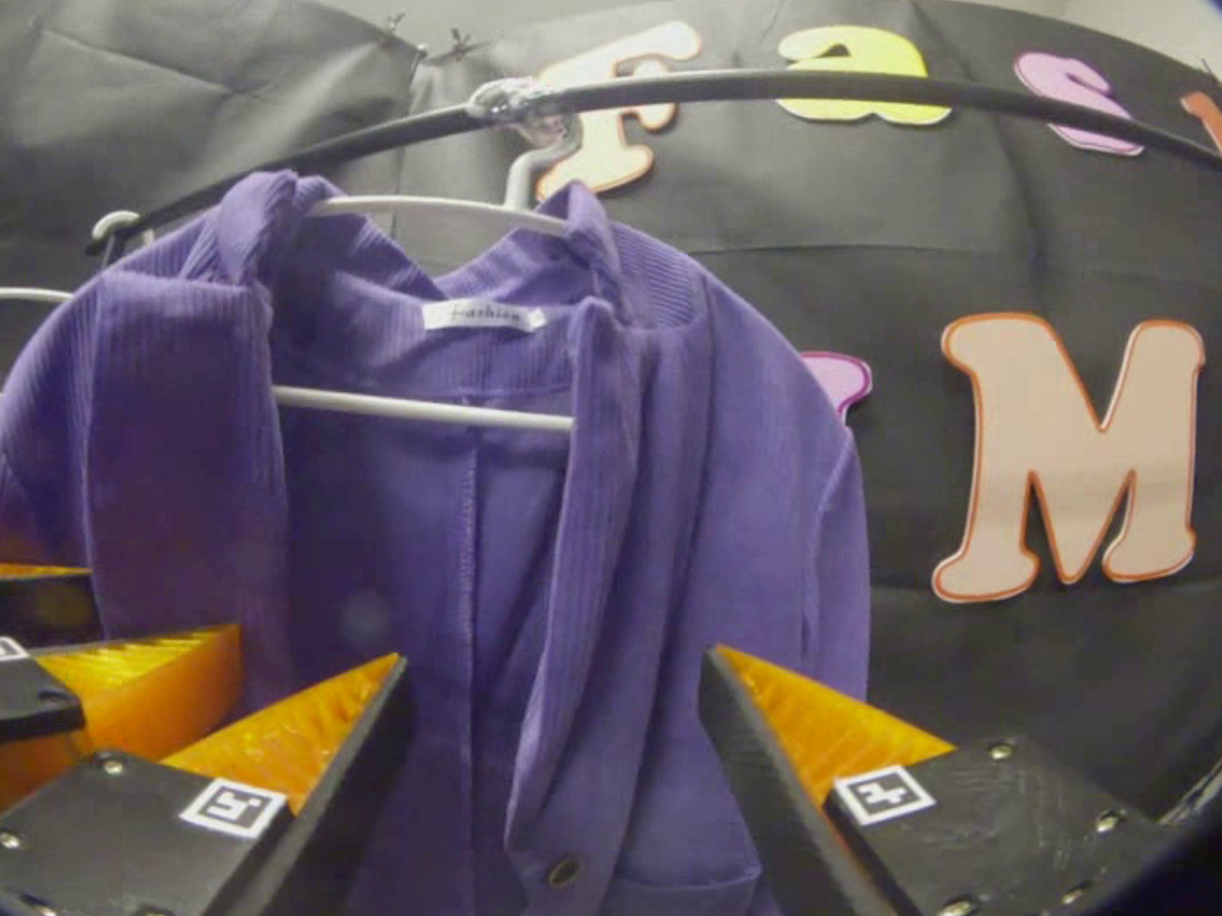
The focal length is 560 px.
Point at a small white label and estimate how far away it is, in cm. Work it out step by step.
Position in the image: (464, 312)
Opposite edges: (423, 314), (545, 316)
Size in pixels = sqrt((545 - 423)**2 + (316 - 314)**2) = 122 px
Real size ~ 4.9 cm
Depth = focal length * real size / size in pixels = 560 * 4.9 / 122 = 22.5 cm
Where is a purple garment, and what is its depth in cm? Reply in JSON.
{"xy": [354, 559], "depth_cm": 19.3}
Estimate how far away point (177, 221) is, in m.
0.324
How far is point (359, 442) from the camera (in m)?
0.193
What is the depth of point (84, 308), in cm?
14.3
